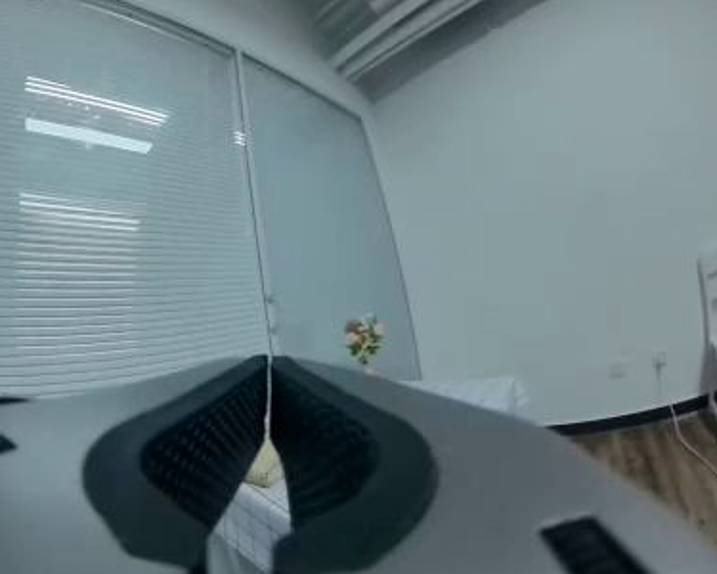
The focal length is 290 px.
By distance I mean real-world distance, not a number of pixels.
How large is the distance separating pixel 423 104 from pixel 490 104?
49.4 cm

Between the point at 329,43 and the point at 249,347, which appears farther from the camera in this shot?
the point at 329,43

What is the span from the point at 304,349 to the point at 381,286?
69.2 centimetres

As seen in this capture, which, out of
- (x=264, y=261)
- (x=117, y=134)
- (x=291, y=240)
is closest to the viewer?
(x=117, y=134)

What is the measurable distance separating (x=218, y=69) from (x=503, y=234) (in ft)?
5.985

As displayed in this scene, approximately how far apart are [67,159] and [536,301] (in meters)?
2.230

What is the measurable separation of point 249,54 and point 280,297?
3.992 feet

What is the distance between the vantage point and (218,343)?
0.817m

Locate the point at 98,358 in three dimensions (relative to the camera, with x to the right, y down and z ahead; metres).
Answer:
(-0.594, 0.212, 0.523)

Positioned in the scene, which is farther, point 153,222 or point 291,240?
point 291,240

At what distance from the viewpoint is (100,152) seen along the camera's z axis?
0.529 meters

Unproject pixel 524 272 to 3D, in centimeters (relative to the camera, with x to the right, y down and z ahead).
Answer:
(99.9, -5.1, 173.9)

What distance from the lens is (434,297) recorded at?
2.027 meters

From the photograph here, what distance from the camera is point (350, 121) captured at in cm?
181.6

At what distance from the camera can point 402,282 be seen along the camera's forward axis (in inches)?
75.51

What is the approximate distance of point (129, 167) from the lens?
604mm

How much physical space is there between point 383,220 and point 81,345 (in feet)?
5.559

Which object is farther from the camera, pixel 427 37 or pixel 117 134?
pixel 427 37

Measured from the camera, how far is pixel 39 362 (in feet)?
1.328

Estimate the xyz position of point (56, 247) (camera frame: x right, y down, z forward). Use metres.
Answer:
(-0.701, -0.051, 0.445)

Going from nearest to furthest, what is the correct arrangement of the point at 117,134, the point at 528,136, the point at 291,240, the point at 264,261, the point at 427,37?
the point at 117,134 → the point at 264,261 → the point at 291,240 → the point at 528,136 → the point at 427,37

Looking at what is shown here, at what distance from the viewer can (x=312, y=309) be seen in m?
1.197

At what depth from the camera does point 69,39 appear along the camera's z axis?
0.389 m
